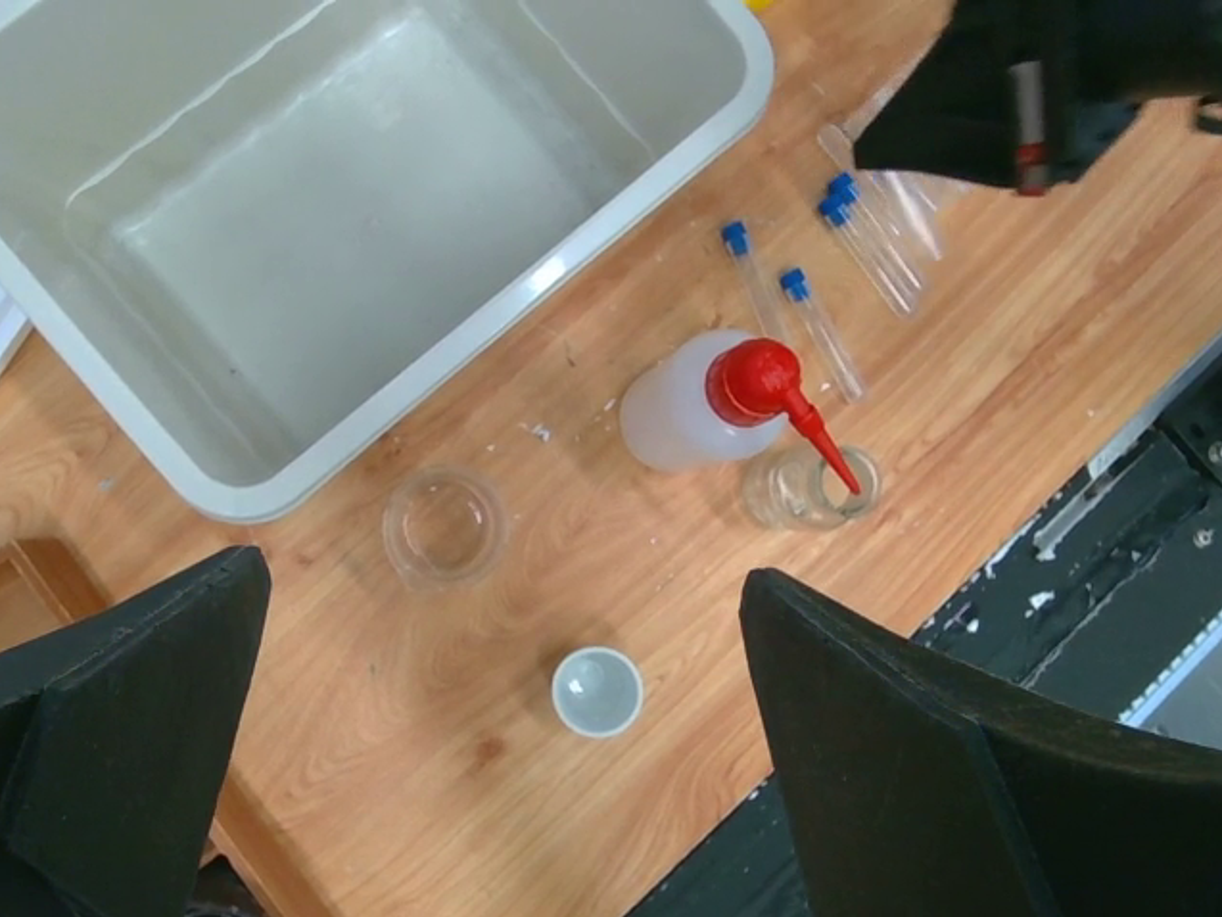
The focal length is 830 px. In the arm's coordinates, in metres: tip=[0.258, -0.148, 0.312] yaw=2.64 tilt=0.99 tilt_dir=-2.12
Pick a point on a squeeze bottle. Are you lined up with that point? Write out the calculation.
Squeeze bottle: at (712, 401)
Where the gripper would land if lowered vertically: (465, 564)
Offset right in the picture ≈ 0.098 m
Offset up in the picture ≈ 0.069 m
Picture right, in the arm's axes = (cos(yaw), sin(yaw)) = (cos(2.64), sin(2.64)) = (-0.877, 0.481)
Picture up, in the arm's axes = (-sin(yaw), cos(yaw)) = (-0.481, -0.877)
Move = offset right · picture right + offset up · picture up = 0.098 · (-0.877, 0.481) + 0.069 · (-0.481, -0.877) = (-0.119, -0.013) m
Goal = tip + move = (0.258, -0.148) + (-0.119, -0.013) = (0.139, -0.161) m
Distance to move = √((-0.119)² + (-0.013)²) = 0.120 m
Lined up (within 0.02 m)? 0.120 ≥ 0.02, so no
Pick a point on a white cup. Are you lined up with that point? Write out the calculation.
White cup: at (593, 680)
Where the gripper would land if lowered vertically: (465, 564)
Offset right in the picture ≈ 0.066 m
Offset up in the picture ≈ -0.058 m
Picture right, in the arm's axes = (cos(yaw), sin(yaw)) = (cos(2.64), sin(2.64)) = (-0.877, 0.481)
Picture up, in the arm's axes = (-sin(yaw), cos(yaw)) = (-0.481, -0.877)
Move = offset right · picture right + offset up · picture up = 0.066 · (-0.877, 0.481) + (-0.058) · (-0.481, -0.877) = (-0.030, 0.083) m
Goal = tip + move = (0.258, -0.148) + (-0.030, 0.083) = (0.228, -0.065) m
Distance to move = √((-0.030)² + 0.083²) = 0.088 m
Lined up (within 0.02 m)? 0.088 ≥ 0.02, so no
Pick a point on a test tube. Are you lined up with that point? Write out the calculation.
Test tube: at (797, 286)
Where the gripper would land if lowered vertically: (465, 564)
Offset right in the picture ≈ 0.183 m
Offset up in the picture ≈ 0.157 m
Picture right, in the arm's axes = (cos(yaw), sin(yaw)) = (cos(2.64), sin(2.64)) = (-0.877, 0.481)
Picture up, in the arm's axes = (-sin(yaw), cos(yaw)) = (-0.481, -0.877)
Move = offset right · picture right + offset up · picture up = 0.183 · (-0.877, 0.481) + 0.157 · (-0.481, -0.877) = (-0.236, -0.050) m
Goal = tip + move = (0.258, -0.148) + (-0.236, -0.050) = (0.022, -0.198) m
Distance to move = √((-0.236)² + (-0.050)²) = 0.241 m
Lined up (within 0.02 m)? 0.241 ≥ 0.02, so no
